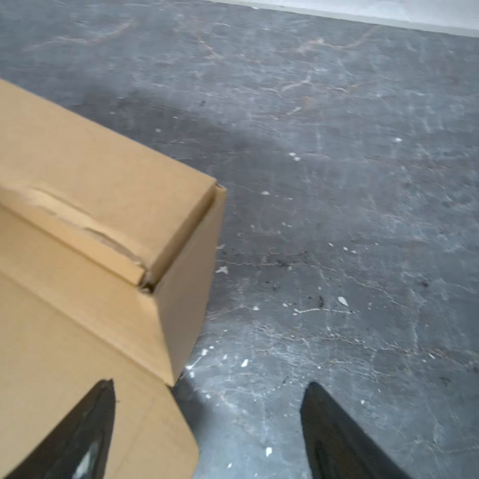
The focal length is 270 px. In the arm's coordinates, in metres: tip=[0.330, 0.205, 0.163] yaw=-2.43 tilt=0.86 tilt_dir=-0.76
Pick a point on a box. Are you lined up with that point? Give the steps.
Box: at (53, 291)
Going straight down, the gripper lands at: (232, 373)
Gap right in the image ≈ -0.158 m
Gap up in the image ≈ 0.061 m
Image right, in the arm's axes = (cos(yaw), sin(yaw)) = (cos(-2.43), sin(-2.43)) = (-0.757, -0.653)
Image up, in the arm's axes = (-sin(yaw), cos(yaw)) = (0.653, -0.757)
Move = gap right × image right + gap up × image up = -0.158 × (-0.757, -0.653) + 0.061 × (0.653, -0.757) = (0.159, 0.057) m
New position = tip + move = (0.330, 0.205) + (0.159, 0.057) = (0.489, 0.262) m
Distance to move = √(0.159² + 0.057²) = 0.169 m
Lined up (within 0.02 m)? 0.169 ≥ 0.02, so no
